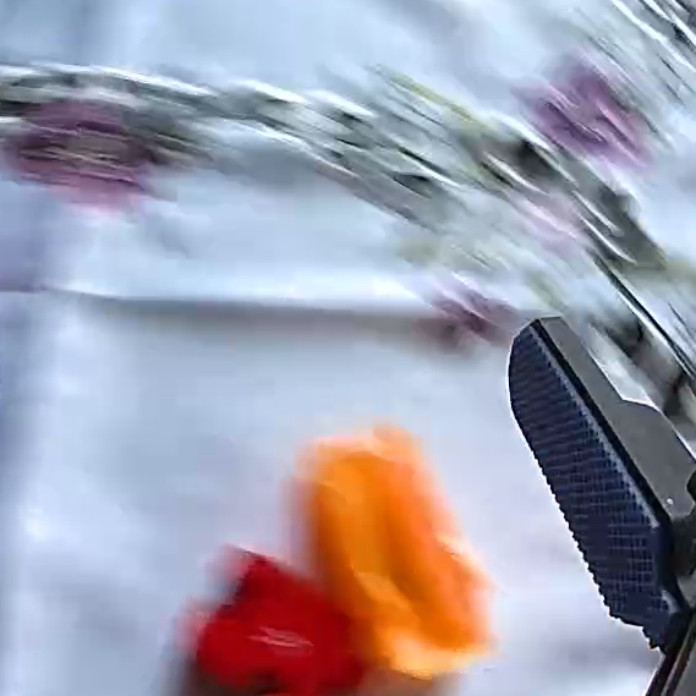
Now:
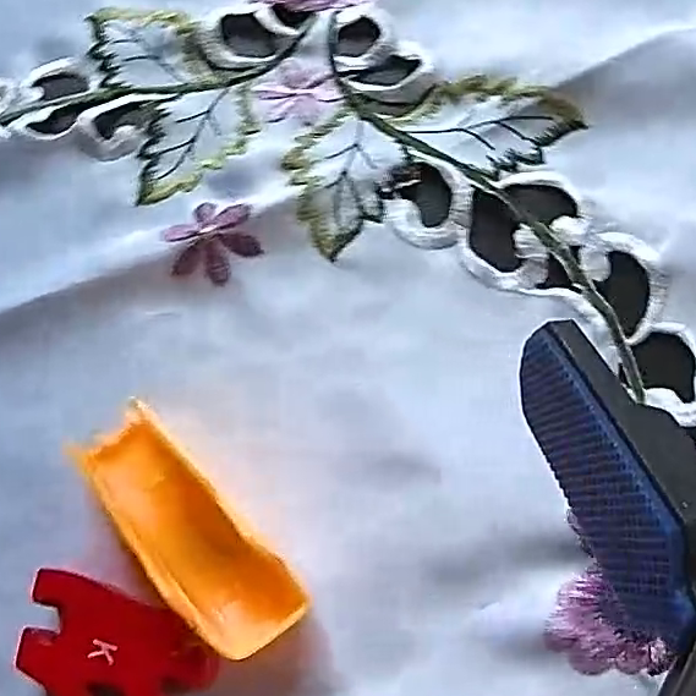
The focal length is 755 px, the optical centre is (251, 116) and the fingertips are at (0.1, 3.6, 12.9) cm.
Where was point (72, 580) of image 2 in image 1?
[258, 564]
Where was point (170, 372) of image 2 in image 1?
[394, 409]
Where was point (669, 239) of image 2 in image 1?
out of view
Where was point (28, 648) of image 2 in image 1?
[187, 619]
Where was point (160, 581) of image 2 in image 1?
[350, 588]
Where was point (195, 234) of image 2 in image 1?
[459, 309]
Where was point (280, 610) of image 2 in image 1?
[462, 644]
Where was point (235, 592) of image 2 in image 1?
[430, 616]
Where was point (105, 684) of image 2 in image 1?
[264, 669]
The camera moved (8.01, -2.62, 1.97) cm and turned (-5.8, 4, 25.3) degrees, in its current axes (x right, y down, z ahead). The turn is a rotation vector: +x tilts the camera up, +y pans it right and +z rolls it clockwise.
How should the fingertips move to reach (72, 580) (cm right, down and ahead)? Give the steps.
In image 1: (258, 564)
Lens distortion: too large to triangulate
Depth ≈ 15.2 cm
Right of the camera ≈ -4.3 cm
Down from the camera ≈ 11.1 cm
From the fingertips = (right, down, depth) - fingertips = (-4.3, 11.1, 15.2) - (0.1, 3.6, 12.9) = (-4.4, 7.5, 2.3) cm
Is that point where the fingertips would close? no
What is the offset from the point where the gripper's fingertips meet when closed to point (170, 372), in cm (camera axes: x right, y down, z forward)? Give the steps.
In image 1: (394, 409)
Lens distortion: too large to triangulate
Depth ≈ 19.8 cm
Right of the camera ≈ -2.2 cm
Down from the camera ≈ 7.0 cm
From the fingertips = (right, down, depth) - fingertips = (-2.2, 7.0, 19.8) - (0.1, 3.6, 12.9) = (-2.3, 3.4, 6.9) cm
Is that point where the fingertips would close? no
